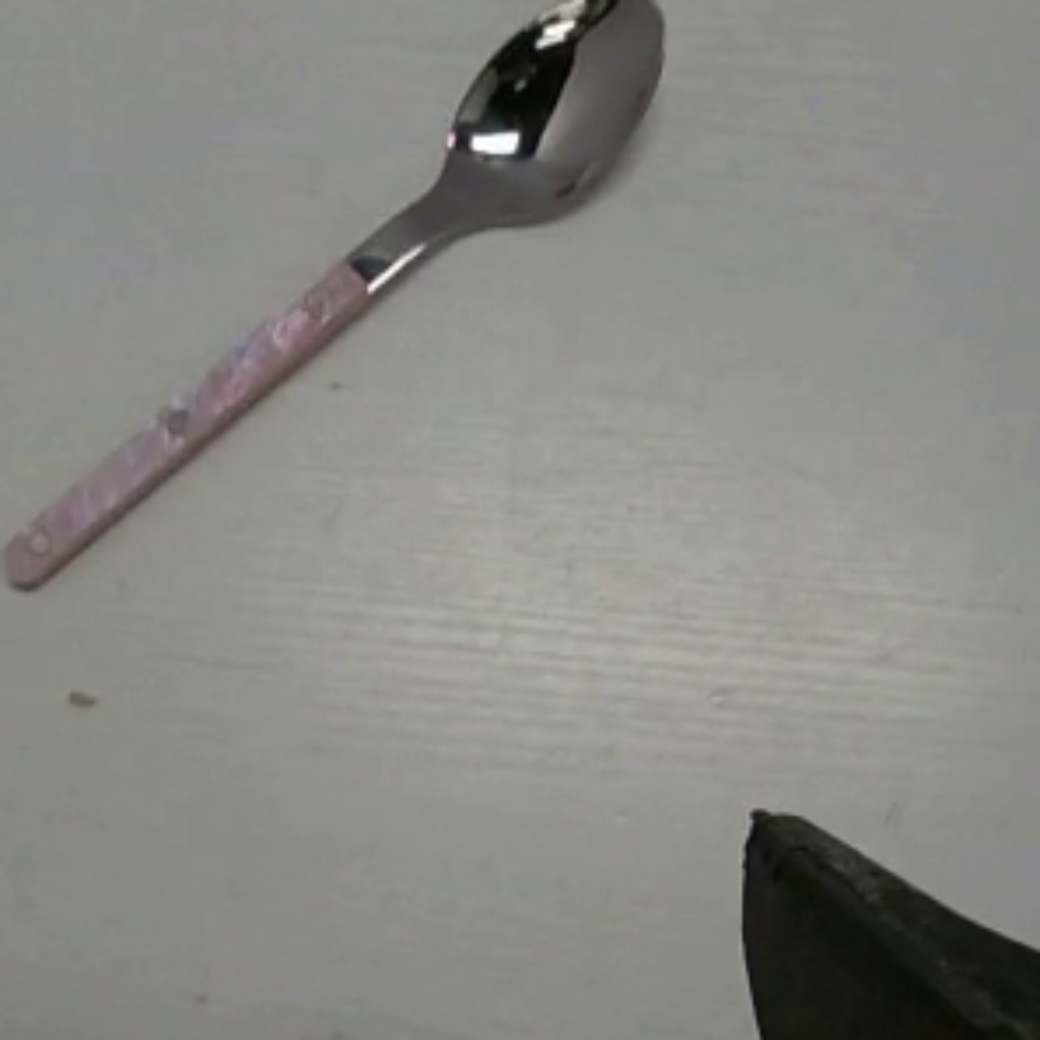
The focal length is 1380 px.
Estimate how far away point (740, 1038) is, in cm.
32.1
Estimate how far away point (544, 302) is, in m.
0.347
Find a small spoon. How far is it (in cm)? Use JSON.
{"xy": [551, 113], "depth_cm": 32.9}
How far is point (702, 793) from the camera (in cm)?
32.9
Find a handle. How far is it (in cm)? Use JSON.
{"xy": [61, 534], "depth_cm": 34.2}
